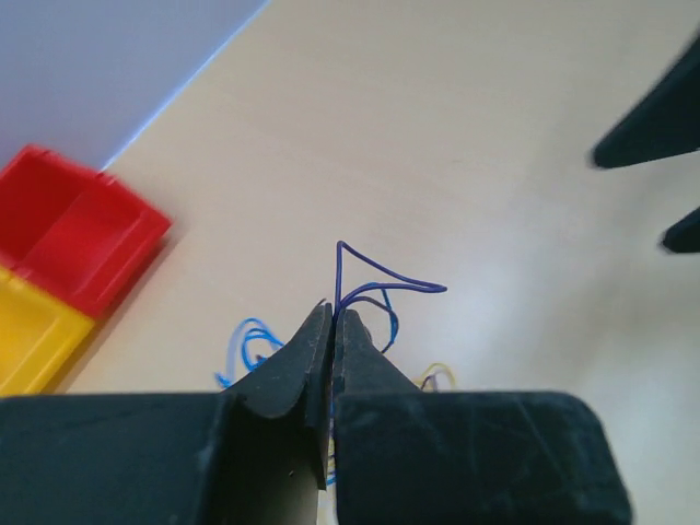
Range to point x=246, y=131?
Looking through the camera, point x=246, y=131 is about 51 centimeters away.
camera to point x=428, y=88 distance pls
From where the picture was taken, point x=428, y=88 is about 49 centimeters away.
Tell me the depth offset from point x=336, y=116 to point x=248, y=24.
The camera's distance to point x=248, y=24 is greater than its distance to point x=336, y=116 by 12 centimeters.
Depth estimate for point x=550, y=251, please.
Point x=550, y=251 sits 37 centimeters from the camera.
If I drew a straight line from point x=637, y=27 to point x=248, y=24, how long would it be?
The vector from point x=637, y=27 to point x=248, y=24 has a length of 50 centimeters.
